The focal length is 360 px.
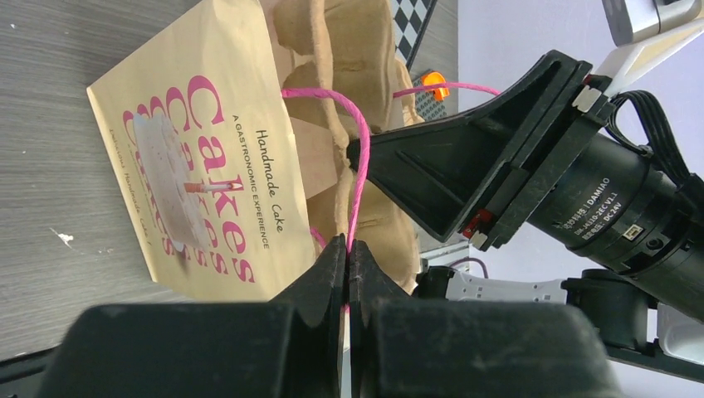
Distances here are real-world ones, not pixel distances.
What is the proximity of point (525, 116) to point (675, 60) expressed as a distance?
0.730m

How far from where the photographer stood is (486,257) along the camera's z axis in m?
0.910

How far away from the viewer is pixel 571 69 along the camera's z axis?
14.0cm

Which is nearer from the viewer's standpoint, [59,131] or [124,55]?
[59,131]

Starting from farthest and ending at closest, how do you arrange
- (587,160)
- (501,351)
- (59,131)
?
1. (59,131)
2. (587,160)
3. (501,351)

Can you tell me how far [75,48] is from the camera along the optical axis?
1.104ft

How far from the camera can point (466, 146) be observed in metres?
0.174

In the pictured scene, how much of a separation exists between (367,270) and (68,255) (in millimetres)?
362

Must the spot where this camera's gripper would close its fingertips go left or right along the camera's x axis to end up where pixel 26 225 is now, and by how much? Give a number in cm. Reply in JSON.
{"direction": "left", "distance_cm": 28.7}

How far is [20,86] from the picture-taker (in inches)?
12.19

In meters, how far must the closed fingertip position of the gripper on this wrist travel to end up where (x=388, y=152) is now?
0.070

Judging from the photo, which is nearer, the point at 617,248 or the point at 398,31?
the point at 617,248

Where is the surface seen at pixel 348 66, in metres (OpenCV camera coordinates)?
(-0.002, -0.092, 0.244)

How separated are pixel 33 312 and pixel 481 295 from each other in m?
0.527

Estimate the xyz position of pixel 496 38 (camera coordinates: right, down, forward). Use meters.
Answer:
(0.345, -0.388, 0.847)

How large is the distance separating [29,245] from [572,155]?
1.379 ft

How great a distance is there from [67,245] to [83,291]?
4.8 centimetres

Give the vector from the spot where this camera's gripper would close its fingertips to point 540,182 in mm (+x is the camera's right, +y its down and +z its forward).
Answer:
(86, -26, 10)

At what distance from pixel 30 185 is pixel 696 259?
1.530 ft

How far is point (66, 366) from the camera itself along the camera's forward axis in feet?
0.100

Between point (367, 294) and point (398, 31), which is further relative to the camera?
point (398, 31)

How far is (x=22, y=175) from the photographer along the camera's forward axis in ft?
1.024

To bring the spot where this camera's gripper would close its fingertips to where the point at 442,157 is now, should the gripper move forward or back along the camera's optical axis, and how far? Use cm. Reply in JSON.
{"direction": "forward", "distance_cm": 3.4}

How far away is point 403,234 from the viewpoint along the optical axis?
0.249 metres

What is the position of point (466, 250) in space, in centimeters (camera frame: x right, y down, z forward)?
(30.2, 13.0, 94.0)

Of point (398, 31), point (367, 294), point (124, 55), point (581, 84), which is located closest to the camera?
point (367, 294)

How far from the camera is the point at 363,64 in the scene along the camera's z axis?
24.3cm
